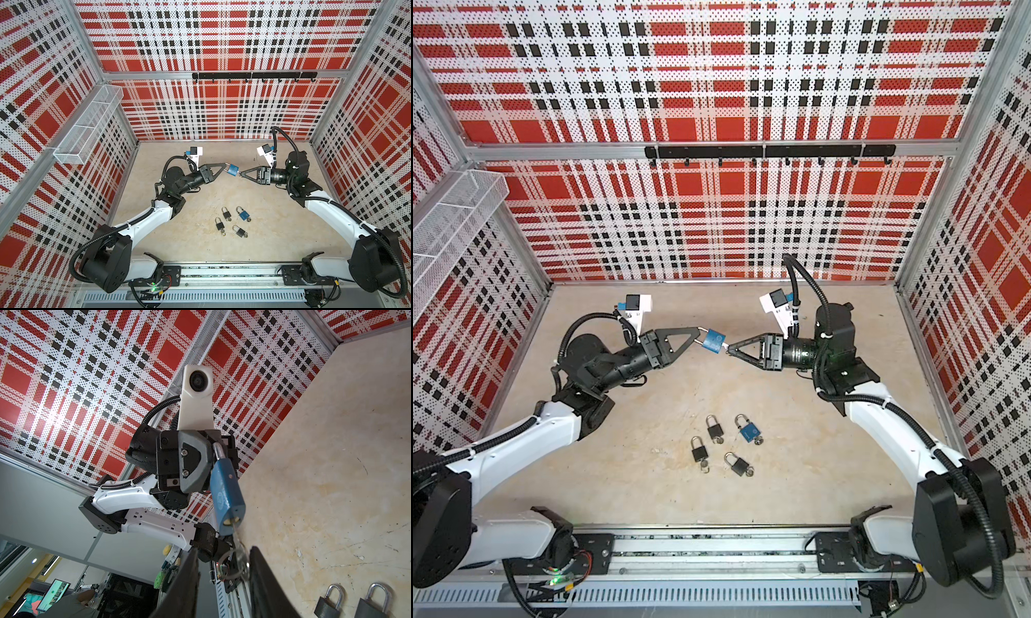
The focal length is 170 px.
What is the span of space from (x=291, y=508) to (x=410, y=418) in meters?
0.29

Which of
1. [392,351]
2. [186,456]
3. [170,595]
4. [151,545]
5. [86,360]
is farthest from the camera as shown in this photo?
[151,545]

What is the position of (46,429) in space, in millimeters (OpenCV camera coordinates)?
(-586, -123, 699)

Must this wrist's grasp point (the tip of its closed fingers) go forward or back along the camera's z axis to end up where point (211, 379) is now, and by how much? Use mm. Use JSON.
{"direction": "forward", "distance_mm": 105}

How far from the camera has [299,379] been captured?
2.229 ft

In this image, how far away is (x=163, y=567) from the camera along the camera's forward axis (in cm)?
95.1

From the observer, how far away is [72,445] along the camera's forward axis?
2.390 feet

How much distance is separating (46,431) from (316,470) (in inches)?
36.62

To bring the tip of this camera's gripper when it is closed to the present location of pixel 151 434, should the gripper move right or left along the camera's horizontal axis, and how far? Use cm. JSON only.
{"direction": "left", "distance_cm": 9.0}

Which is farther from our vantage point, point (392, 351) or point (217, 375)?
point (217, 375)

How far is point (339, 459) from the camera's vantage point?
1.241 ft

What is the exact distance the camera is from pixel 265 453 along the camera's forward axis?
66.8 centimetres

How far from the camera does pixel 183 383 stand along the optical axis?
202 millimetres

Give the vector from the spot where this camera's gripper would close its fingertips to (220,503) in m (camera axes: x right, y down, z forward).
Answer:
(0.002, -0.026, 0.012)

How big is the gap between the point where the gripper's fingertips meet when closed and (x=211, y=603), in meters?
0.56

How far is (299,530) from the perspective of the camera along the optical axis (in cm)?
39.0

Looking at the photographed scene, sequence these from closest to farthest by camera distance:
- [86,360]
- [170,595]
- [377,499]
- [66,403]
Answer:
[170,595], [377,499], [86,360], [66,403]

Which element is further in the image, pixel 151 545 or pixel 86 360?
pixel 151 545

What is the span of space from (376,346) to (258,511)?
0.56 meters

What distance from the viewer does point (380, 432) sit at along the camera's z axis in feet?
1.06

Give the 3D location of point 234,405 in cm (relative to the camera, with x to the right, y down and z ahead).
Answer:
(12.7, -22.9, 70.7)

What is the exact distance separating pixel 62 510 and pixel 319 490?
100.7 centimetres

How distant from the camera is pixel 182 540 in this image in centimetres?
49.8

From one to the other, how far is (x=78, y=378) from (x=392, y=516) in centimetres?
91.2

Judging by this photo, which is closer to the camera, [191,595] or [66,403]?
[191,595]

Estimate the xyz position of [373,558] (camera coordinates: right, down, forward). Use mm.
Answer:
(268, 142, 252)

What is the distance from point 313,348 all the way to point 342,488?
0.58m
